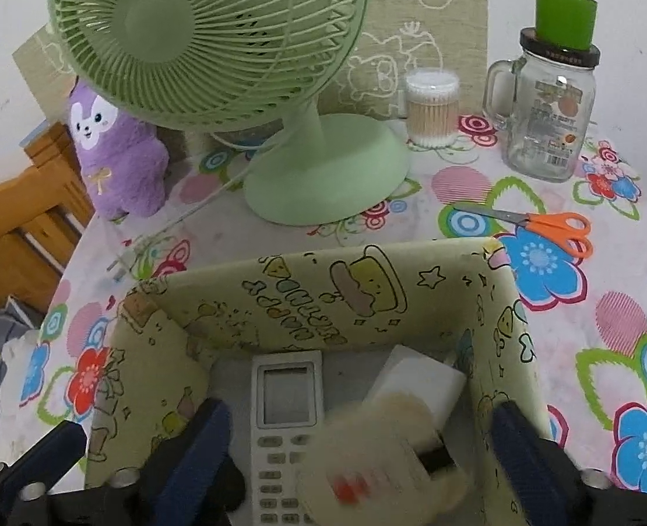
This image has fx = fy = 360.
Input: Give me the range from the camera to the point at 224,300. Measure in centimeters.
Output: 18.7 centimeters.
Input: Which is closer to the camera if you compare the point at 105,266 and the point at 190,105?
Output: The point at 190,105.
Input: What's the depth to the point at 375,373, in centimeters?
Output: 21.4 centimeters.
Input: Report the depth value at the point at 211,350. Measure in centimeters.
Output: 23.0 centimeters.
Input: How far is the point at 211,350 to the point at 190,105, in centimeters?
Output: 16.2 centimeters.
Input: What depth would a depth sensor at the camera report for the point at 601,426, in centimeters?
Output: 16.0 centimeters.
